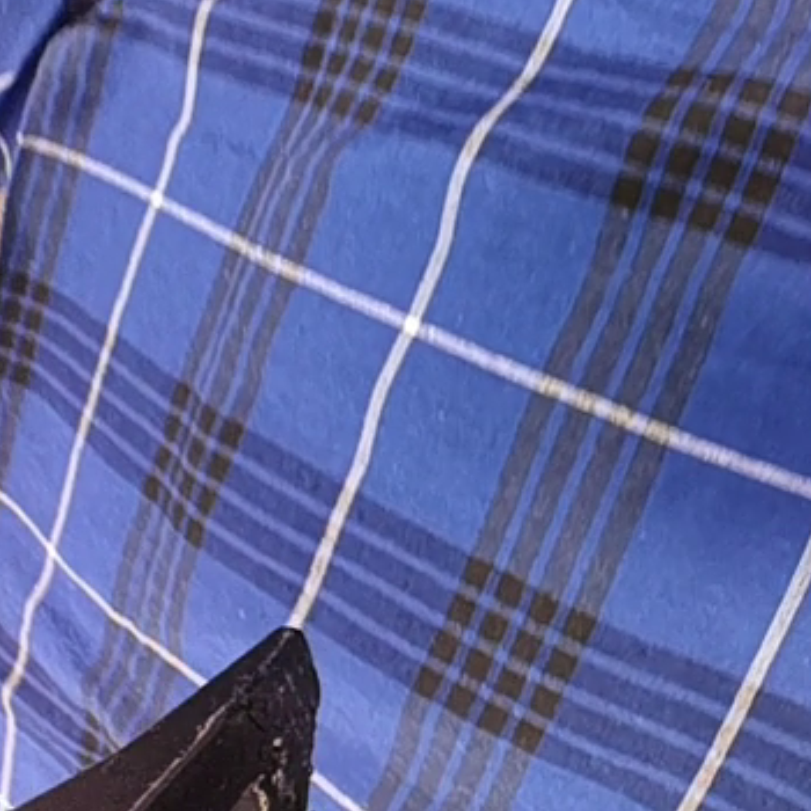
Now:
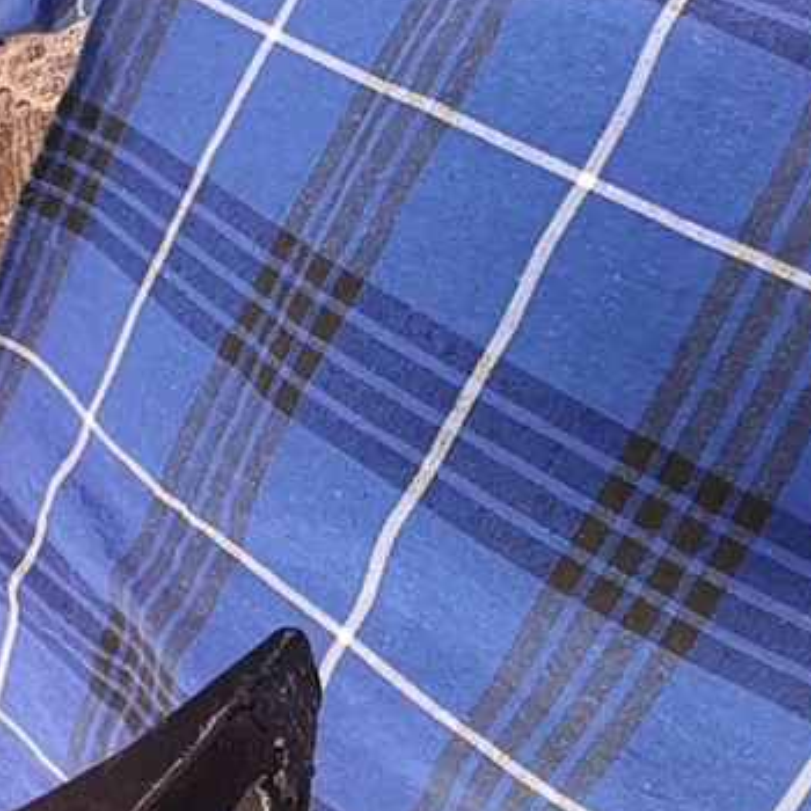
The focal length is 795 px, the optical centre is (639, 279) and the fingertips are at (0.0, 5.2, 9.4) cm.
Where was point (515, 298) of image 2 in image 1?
[363, 437]
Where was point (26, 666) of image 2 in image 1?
[26, 765]
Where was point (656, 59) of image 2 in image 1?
[460, 203]
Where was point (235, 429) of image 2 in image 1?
[160, 559]
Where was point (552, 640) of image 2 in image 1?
[424, 738]
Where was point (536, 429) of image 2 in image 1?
[391, 555]
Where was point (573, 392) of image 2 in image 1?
[417, 520]
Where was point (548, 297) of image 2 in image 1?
[388, 435]
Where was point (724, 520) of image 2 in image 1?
[554, 633]
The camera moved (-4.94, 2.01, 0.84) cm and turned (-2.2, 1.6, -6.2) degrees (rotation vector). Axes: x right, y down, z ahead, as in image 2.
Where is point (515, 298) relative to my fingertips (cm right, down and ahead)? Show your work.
In image 1: (363, 437)
Lens distortion: too large to triangulate
Depth ≈ 17.7 cm
Right of the camera = (x - centre x) · depth / focal length = (515 - 639) · 17.7 / 795 = -2.8 cm
Down from the camera = (y - centre y) · depth / focal length = (298 - 279) · 17.7 / 795 = 0.4 cm
From the fingertips = (right, down, depth) - fingertips = (-2.8, 0.4, 17.7) - (0.0, 5.2, 9.4) = (-2.8, -4.8, 8.3) cm
If I closed now, would that point be between the fingertips? no
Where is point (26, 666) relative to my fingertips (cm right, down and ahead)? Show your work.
In image 1: (26, 765)
Lens distortion: too large to triangulate
Depth ≈ 18.6 cm
Right of the camera ≈ -20.3 cm
Down from the camera ≈ 12.8 cm
From the fingertips = (right, down, depth) - fingertips = (-20.3, 12.8, 18.6) - (0.0, 5.2, 9.4) = (-20.3, 7.6, 9.2) cm
If I closed now, would that point be between the fingertips? no
